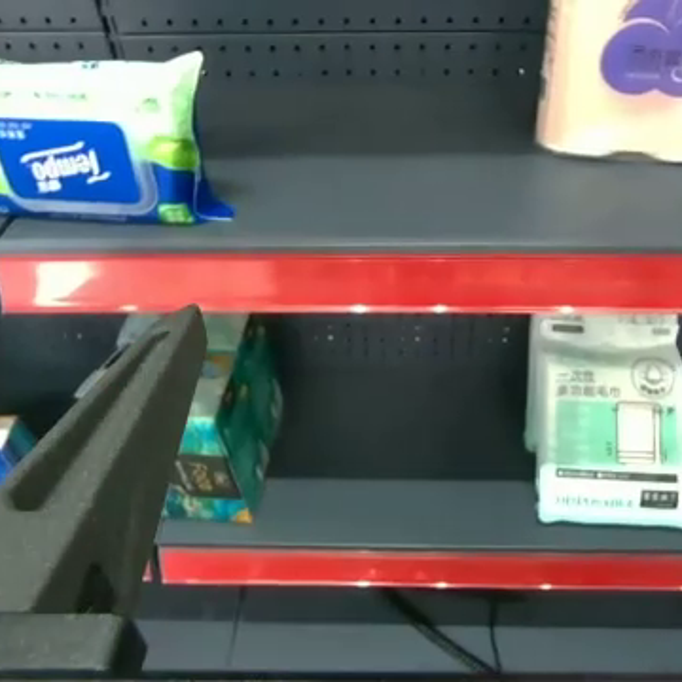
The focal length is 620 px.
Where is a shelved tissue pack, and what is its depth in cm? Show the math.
Pixel: (69, 133)
Edge pixels: (62, 217), (68, 64)
Size in the image = √((68 - 62)² + (217 - 64)²) = 153 px
Physical size ≈ 10.7 cm
Distance = focal length × physical size / size in the image = 620 × 10.7 / 153 = 43.4 cm
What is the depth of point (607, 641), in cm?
101.2
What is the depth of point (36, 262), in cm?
43.3
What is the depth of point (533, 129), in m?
0.553
